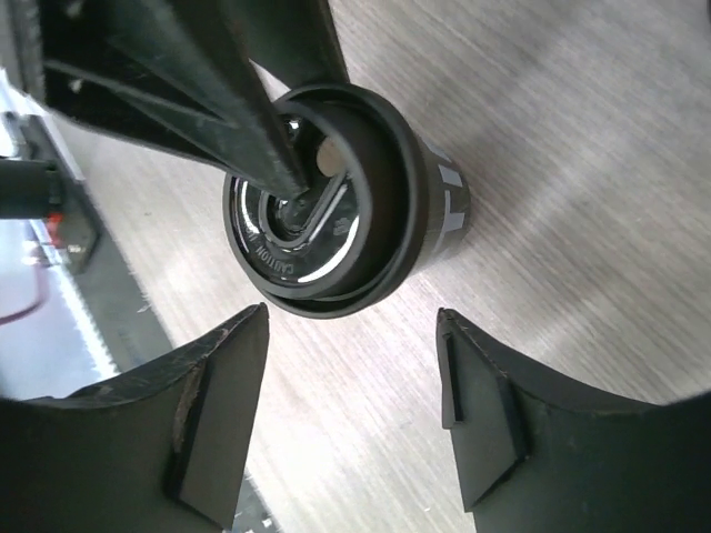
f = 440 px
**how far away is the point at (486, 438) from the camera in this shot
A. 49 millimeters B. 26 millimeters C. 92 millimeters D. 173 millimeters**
C

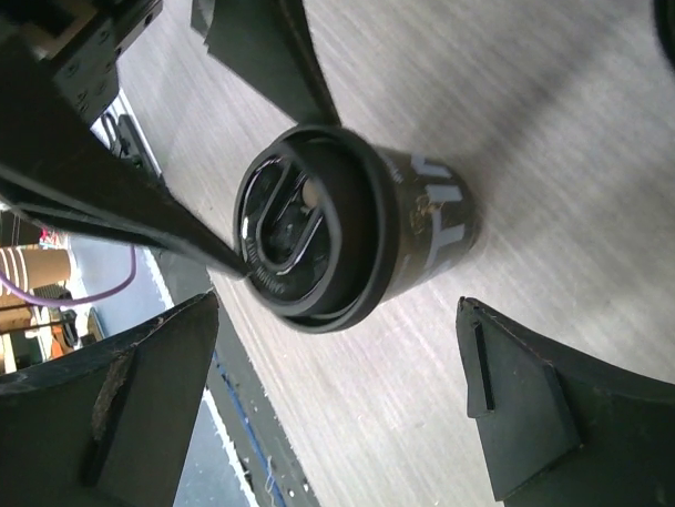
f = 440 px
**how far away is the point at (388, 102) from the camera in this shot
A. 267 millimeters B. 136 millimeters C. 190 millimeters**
A

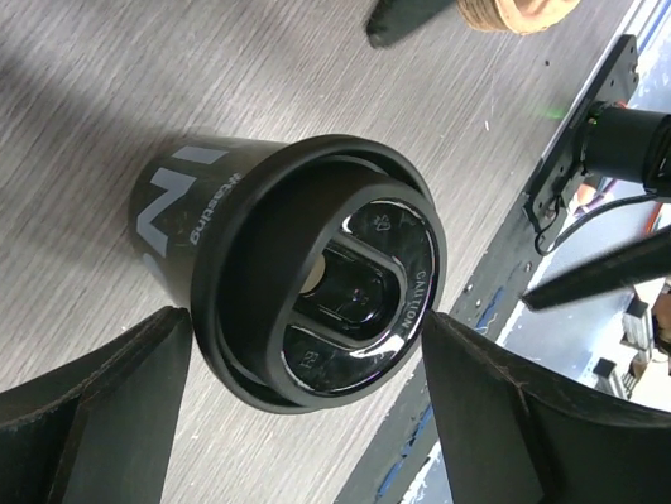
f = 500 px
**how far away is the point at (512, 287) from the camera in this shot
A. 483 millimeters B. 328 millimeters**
A

